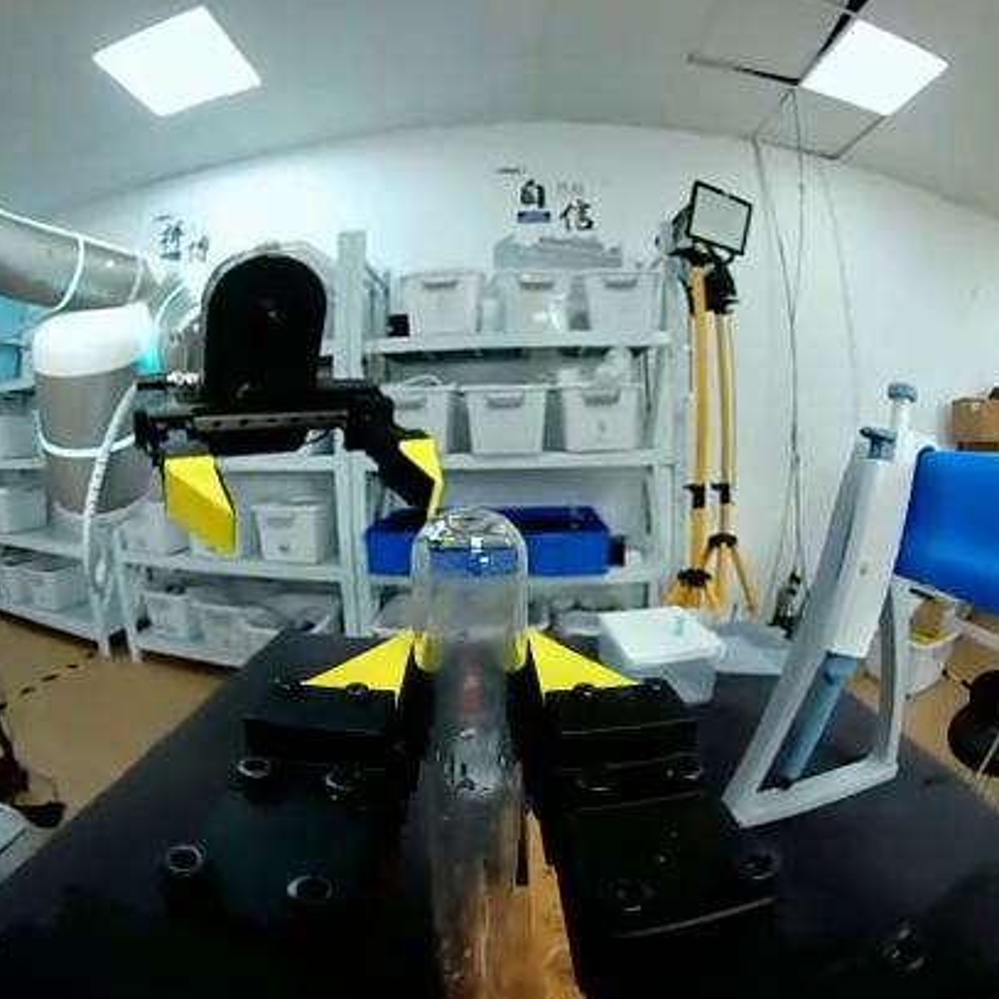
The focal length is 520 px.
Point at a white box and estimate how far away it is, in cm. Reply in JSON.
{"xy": [504, 411], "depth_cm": 169.8}
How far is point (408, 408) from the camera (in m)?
1.727
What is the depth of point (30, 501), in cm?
217.7
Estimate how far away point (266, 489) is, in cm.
233.0
